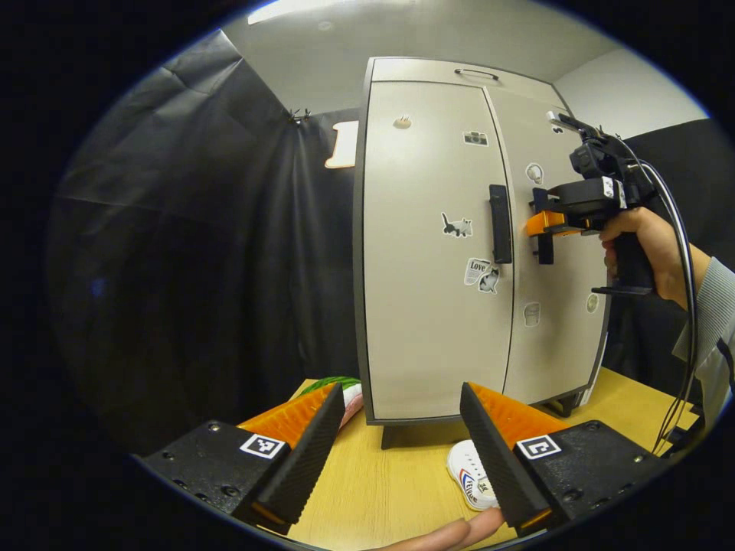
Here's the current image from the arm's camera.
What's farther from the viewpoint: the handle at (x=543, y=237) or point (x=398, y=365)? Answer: point (x=398, y=365)
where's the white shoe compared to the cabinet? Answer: the white shoe is on the yellow wooden surface, just in front of the cabinet.
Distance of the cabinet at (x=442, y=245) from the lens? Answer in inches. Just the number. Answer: 13.9
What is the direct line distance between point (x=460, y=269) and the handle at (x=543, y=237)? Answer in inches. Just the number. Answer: 5.8
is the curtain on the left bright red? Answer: no, it's black
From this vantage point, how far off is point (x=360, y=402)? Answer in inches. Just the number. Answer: 23.1
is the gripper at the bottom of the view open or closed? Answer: it's open
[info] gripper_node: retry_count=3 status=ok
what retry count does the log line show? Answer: the log line shows a retry count of 3.
